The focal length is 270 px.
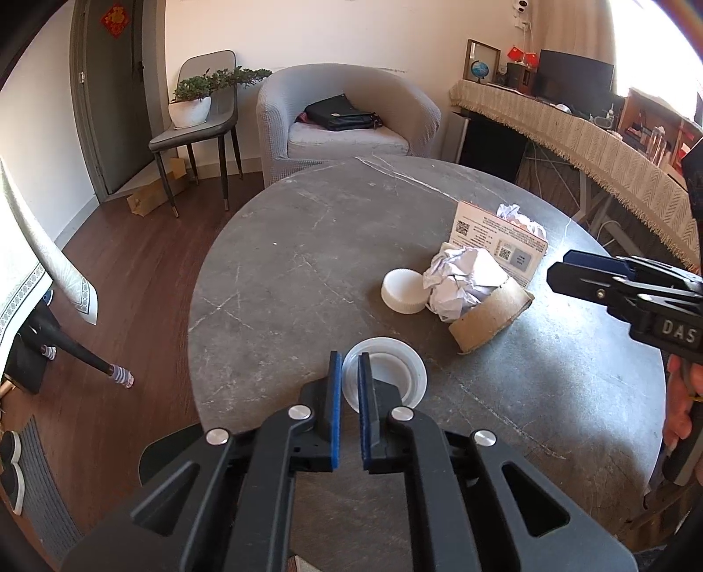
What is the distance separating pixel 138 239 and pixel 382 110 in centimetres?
135.1

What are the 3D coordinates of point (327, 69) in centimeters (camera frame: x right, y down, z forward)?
(-10.9, -114.1, 104.4)

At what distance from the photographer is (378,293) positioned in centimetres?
17.2

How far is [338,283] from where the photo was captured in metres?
0.176

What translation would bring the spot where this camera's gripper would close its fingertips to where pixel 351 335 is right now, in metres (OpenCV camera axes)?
(0.002, -0.010, 0.018)

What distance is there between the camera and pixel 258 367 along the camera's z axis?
0.432ft

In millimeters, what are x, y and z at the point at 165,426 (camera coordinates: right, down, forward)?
(-477, 352, 518)

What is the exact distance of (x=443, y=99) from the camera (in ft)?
4.183

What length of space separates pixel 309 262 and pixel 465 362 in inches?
4.83

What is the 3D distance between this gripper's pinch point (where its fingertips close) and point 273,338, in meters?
0.045

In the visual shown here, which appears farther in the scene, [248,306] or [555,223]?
[555,223]

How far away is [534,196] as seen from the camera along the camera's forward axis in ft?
1.085

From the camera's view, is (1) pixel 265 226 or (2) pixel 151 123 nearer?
(1) pixel 265 226

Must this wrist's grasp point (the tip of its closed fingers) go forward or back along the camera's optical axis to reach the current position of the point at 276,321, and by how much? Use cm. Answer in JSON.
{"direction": "forward", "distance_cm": 2.2}

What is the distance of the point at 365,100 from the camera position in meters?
1.098

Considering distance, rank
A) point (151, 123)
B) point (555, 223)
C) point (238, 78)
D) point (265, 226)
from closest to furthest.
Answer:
point (265, 226) → point (555, 223) → point (238, 78) → point (151, 123)

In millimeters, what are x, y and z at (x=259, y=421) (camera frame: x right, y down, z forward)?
(-42, 61, 112)

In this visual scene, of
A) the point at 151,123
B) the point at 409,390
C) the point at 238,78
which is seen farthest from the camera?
the point at 151,123

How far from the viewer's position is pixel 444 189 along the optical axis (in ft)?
0.959

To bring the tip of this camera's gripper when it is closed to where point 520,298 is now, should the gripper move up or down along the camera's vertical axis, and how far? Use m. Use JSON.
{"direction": "up", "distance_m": 0.031}

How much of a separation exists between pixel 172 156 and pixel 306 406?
189.1cm

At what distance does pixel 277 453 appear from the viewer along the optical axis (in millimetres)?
59

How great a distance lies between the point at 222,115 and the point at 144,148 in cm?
153.4

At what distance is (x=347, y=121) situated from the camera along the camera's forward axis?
992mm

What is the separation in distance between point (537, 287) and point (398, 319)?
0.134 metres

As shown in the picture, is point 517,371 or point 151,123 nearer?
point 517,371

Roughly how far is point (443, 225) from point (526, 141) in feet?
5.319
